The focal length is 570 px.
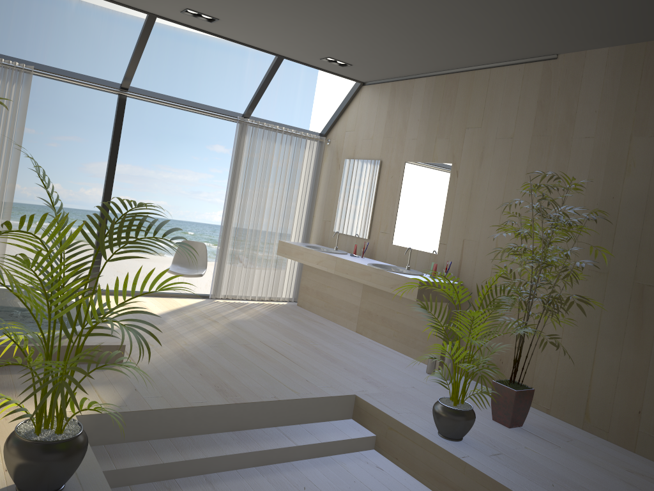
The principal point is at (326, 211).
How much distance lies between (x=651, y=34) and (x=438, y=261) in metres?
2.50

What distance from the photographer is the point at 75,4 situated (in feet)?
48.2

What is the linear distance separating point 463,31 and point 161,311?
3.73 metres

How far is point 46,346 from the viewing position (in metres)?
2.15

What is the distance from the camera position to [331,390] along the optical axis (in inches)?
156

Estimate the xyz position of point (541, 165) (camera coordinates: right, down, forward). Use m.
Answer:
(1.71, -0.37, 4.52)

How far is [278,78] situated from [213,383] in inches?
558

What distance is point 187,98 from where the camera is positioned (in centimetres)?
1613

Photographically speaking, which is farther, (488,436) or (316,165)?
(316,165)

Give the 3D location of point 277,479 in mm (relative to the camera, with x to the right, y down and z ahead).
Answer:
(-273, 1479, 3119)

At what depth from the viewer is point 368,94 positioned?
651cm

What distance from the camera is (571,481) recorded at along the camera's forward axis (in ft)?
10.1

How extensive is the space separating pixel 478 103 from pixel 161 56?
41.5 feet

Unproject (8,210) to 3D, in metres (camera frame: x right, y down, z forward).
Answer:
(-2.92, -0.01, 5.18)

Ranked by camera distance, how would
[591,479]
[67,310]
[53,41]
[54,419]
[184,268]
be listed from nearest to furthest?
[67,310], [54,419], [591,479], [184,268], [53,41]

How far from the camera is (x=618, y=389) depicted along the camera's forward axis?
3.81m

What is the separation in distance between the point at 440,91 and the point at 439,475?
3.58m

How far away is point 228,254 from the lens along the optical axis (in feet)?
21.3

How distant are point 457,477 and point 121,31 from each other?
15079mm

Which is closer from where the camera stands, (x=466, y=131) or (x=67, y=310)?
(x=67, y=310)

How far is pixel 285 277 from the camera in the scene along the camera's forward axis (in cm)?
687

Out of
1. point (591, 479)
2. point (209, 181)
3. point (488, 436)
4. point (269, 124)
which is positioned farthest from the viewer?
point (209, 181)

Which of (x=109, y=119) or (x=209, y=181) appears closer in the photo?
(x=109, y=119)
